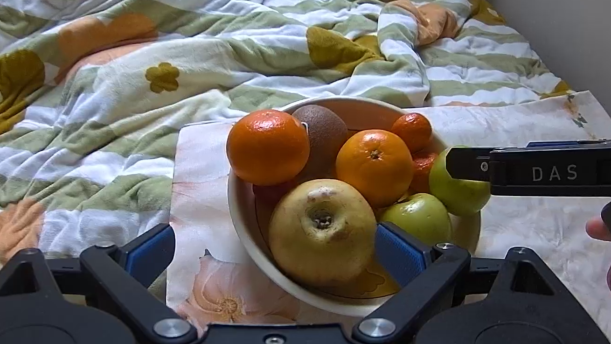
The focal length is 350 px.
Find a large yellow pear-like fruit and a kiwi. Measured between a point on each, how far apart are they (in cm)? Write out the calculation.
Large yellow pear-like fruit: at (321, 233), depth ≈ 18.9 cm
Kiwi: at (323, 126), depth ≈ 26.4 cm
Offset across the image ≈ 6.5 cm
Depth offset = 26.4 − 18.9 = 7.5 cm
Straight-line distance = √(offset across the image² + depth offset²) = √(6.5² + 7.5²) = 9.9 cm
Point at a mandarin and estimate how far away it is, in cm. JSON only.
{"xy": [413, 129], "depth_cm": 26.3}
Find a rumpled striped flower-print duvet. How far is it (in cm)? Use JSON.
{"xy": [134, 46], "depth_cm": 64.6}
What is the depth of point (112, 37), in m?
0.663
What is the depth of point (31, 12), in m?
0.672
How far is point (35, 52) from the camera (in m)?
0.602
